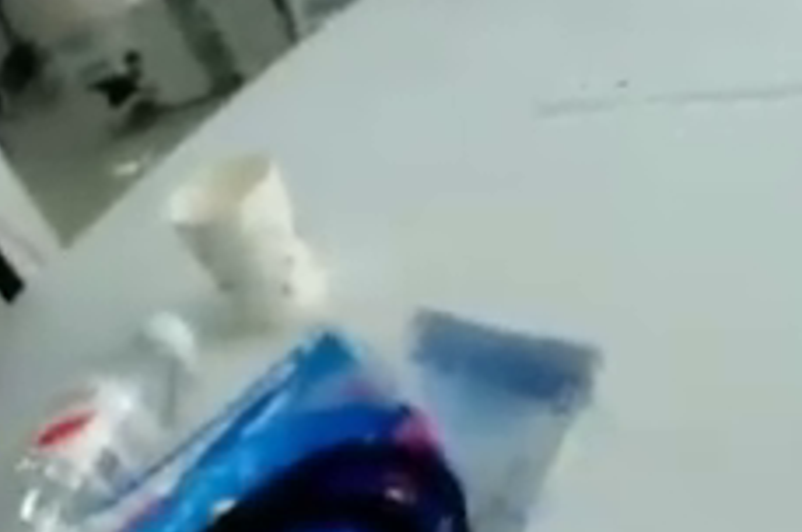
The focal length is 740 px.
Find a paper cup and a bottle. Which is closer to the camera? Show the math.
Paper cup: pixel (271, 257), depth ≈ 39.3 cm
Bottle: pixel (110, 432), depth ≈ 32.9 cm
Compare the depths: 32.9 < 39.3
Answer: bottle
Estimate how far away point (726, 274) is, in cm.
29.3
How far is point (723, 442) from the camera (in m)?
0.232
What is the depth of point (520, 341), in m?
0.276
